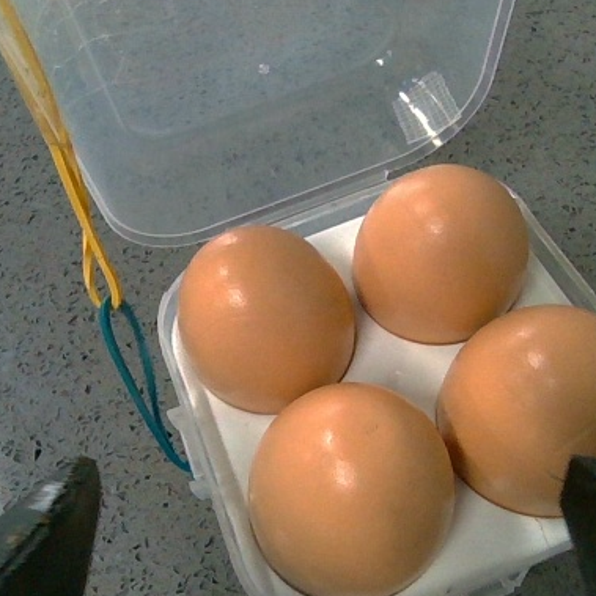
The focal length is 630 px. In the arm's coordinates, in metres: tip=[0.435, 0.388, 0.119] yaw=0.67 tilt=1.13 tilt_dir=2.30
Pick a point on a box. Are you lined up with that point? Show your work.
Box: at (480, 555)
Going straight down, the gripper lands at: (321, 507)
Offset right in the picture ~ 0.031 m
Offset up in the picture ~ -0.003 m
Picture right, in the arm's axes = (cos(yaw), sin(yaw)) = (cos(0.67), sin(0.67)) = (0.784, 0.621)
Picture up, in the arm's axes = (-sin(yaw), cos(yaw)) = (-0.621, 0.784)
Move = offset right * picture right + offset up * picture up = 0.031 * (0.784, 0.621) + (-0.003) * (-0.621, 0.784) = (0.026, 0.017) m
Target = tip + move = (0.435, 0.388) + (0.026, 0.017) = (0.461, 0.405) m
Length of the move = sqrt(0.026**2 + 0.017**2) = 0.031 m
Lined up (within 0.02 m)? 0.031 >= 0.02, so no
